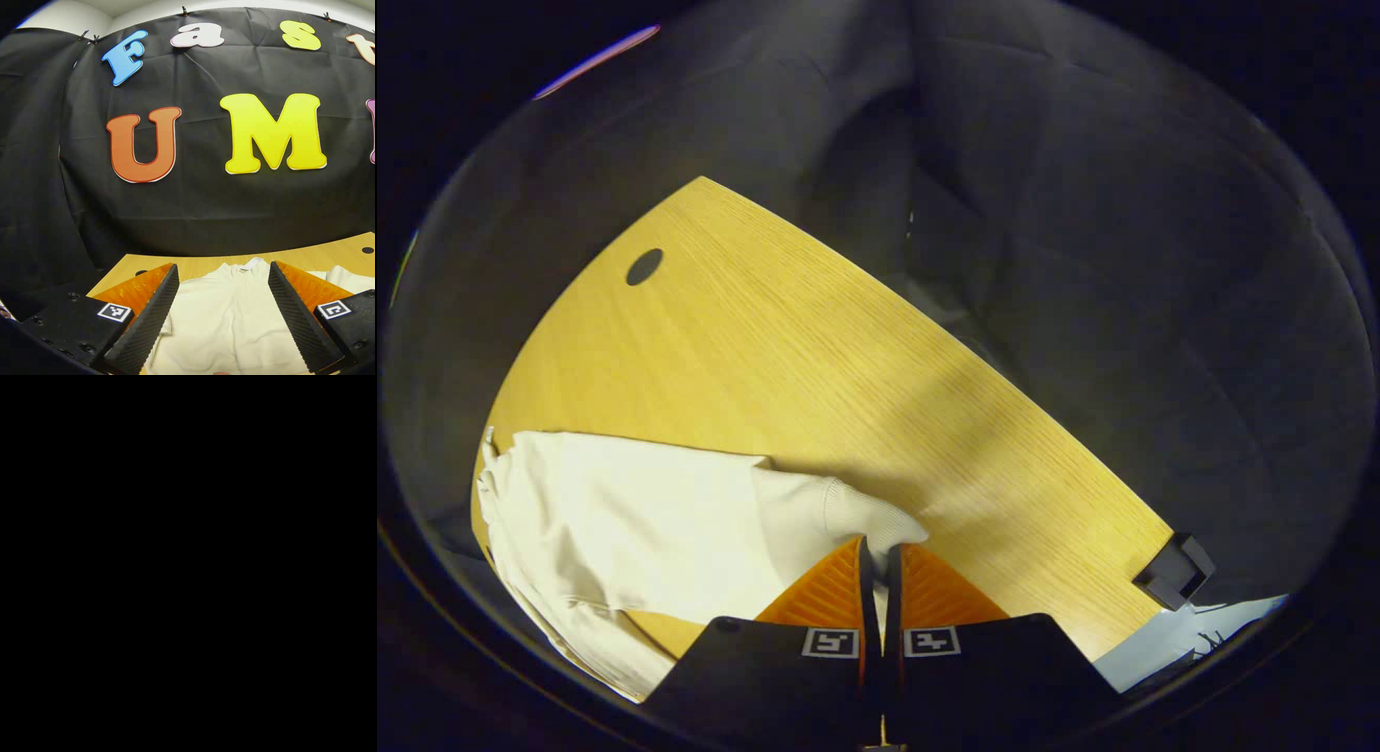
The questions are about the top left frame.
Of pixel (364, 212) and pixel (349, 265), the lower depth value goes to pixel (349, 265).
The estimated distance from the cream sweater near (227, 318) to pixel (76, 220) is 75.0 centimetres.
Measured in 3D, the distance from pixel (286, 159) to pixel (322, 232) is 35.8 centimetres.
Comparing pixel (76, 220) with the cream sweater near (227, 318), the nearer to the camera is the cream sweater near (227, 318).
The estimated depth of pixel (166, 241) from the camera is 69.5 centimetres.
